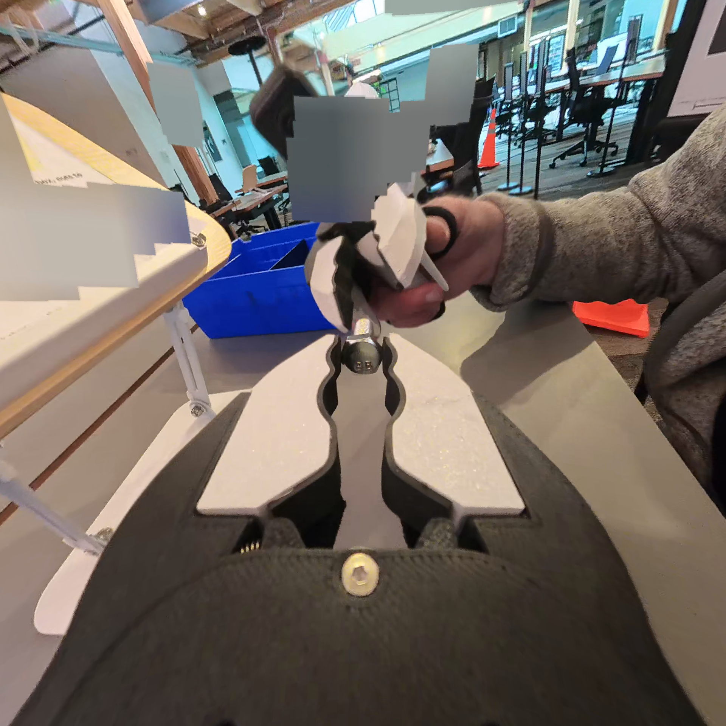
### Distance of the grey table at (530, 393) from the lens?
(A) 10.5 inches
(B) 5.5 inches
A

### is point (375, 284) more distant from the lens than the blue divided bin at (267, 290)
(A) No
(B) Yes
A

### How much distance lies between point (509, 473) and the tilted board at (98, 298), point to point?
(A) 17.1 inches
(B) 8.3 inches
B

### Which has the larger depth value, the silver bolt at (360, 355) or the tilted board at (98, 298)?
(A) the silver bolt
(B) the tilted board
B

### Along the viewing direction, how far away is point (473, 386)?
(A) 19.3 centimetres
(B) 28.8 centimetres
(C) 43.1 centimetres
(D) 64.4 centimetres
B

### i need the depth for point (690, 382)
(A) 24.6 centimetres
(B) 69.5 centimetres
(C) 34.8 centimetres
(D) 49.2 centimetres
A

